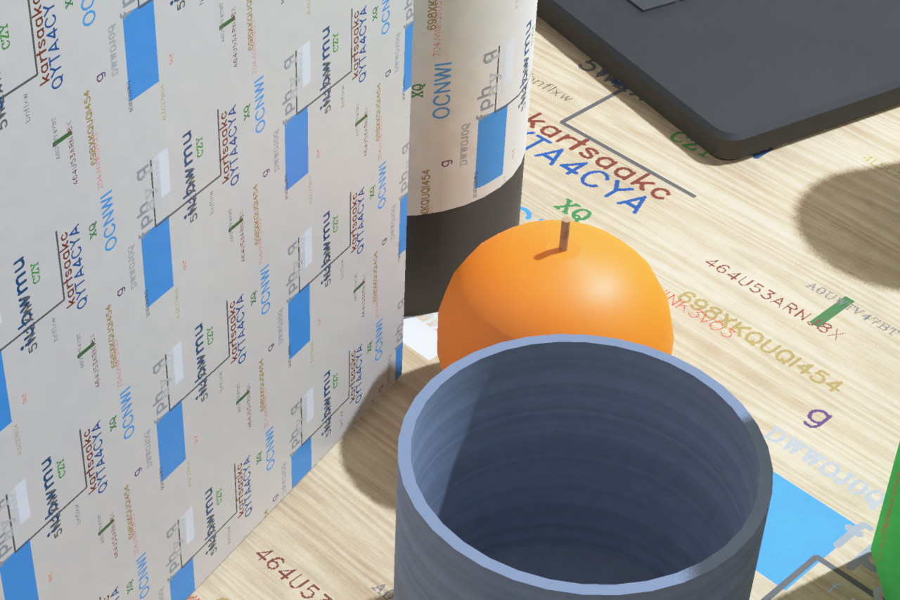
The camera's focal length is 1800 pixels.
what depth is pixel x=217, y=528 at Roughly 18.9in.
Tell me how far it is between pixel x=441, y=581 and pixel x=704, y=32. I'd say 14.0in.
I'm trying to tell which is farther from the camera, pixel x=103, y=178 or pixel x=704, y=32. Pixel x=704, y=32, by depth.
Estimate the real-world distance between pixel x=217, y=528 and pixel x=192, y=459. Estimated: 1.3in.
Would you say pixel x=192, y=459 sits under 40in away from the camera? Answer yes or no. yes
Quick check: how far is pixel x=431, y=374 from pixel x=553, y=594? Approximately 6.9in.
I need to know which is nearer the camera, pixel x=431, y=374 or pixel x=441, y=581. The nearer one is pixel x=441, y=581.
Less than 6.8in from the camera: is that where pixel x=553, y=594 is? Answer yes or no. no
